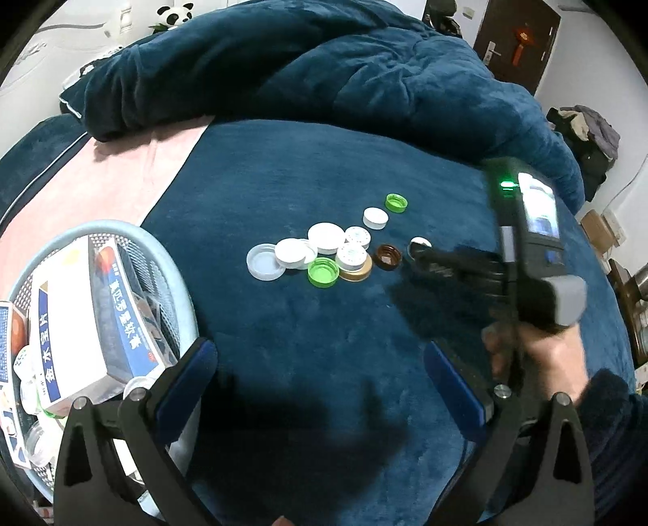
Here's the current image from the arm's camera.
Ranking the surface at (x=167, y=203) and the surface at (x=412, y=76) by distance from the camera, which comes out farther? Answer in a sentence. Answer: Comparing the surface at (x=412, y=76) and the surface at (x=167, y=203), the more distant object is the surface at (x=412, y=76).
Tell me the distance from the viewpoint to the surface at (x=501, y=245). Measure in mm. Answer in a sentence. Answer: The surface at (x=501, y=245) has a depth from the camera of 129 mm.
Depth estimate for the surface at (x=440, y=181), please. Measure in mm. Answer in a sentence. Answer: The surface at (x=440, y=181) has a depth from the camera of 396 mm.
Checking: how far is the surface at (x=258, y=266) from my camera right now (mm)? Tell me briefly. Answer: The depth of the surface at (x=258, y=266) is 241 mm.
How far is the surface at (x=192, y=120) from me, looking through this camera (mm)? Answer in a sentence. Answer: The surface at (x=192, y=120) appears at a camera distance of 448 mm.
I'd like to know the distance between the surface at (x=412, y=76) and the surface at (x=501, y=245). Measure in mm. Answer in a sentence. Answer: Measured in 3D, the distance from the surface at (x=412, y=76) to the surface at (x=501, y=245) is 481 mm.
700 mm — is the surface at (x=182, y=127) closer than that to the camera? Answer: Yes.
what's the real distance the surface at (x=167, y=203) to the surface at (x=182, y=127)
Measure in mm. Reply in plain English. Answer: Straight-line distance, the surface at (x=167, y=203) to the surface at (x=182, y=127): 281 mm.
